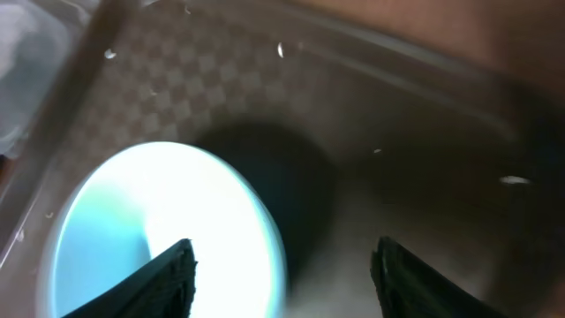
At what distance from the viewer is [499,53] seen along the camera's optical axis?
0.463 feet

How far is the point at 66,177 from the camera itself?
8.17 inches

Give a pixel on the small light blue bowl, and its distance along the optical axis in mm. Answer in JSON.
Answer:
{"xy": [159, 230], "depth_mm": 156}

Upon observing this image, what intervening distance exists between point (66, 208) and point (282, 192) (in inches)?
6.38

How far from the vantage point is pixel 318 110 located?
0.527ft

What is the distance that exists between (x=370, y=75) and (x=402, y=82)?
17 millimetres

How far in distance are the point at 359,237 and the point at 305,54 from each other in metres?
0.106

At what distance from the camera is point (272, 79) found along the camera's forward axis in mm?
172

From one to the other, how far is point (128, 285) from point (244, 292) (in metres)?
0.096

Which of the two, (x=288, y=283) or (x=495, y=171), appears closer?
(x=495, y=171)

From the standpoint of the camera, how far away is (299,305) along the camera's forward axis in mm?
150

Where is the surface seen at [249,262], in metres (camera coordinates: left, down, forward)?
(0.015, 0.053, 0.145)

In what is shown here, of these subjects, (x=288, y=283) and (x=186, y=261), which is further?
(x=288, y=283)

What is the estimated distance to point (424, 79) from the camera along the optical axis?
14.5cm

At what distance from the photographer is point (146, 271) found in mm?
69

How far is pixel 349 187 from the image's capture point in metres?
0.150

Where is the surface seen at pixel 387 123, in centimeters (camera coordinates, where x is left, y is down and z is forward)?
(-5.6, -1.8, 14.9)

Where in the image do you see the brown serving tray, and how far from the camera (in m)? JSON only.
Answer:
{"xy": [398, 132], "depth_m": 0.147}
